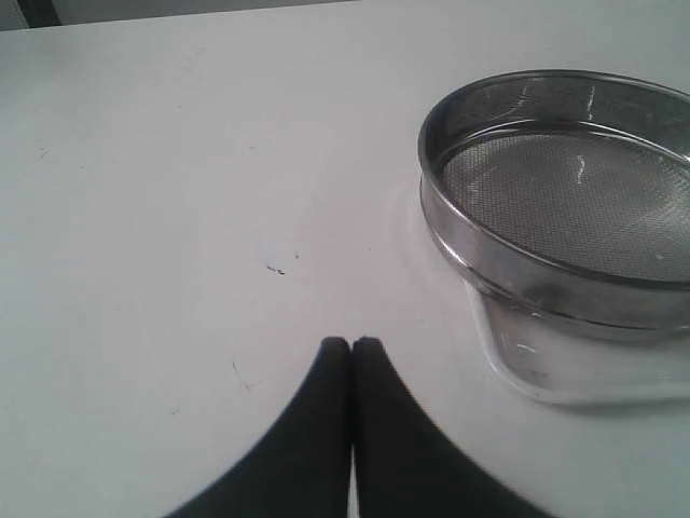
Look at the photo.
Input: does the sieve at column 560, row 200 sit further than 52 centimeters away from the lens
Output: nope
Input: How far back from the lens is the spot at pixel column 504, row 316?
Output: about 28.8 centimeters
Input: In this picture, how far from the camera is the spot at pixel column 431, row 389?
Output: about 25.8 centimeters
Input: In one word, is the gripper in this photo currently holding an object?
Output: No
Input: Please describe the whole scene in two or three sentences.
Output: A round metal item with a mesh bottom rests on a clear, rounded-corner piece at the right of a white surface. The dark tips of a gripper extend into view from the bottom edge. The rest of the surface is mostly empty, apart from a few small dark marks.
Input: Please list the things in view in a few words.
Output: Metal sieve, clear container, white tabletop, dark gripper
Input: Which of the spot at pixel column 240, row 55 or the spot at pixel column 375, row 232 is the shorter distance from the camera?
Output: the spot at pixel column 375, row 232
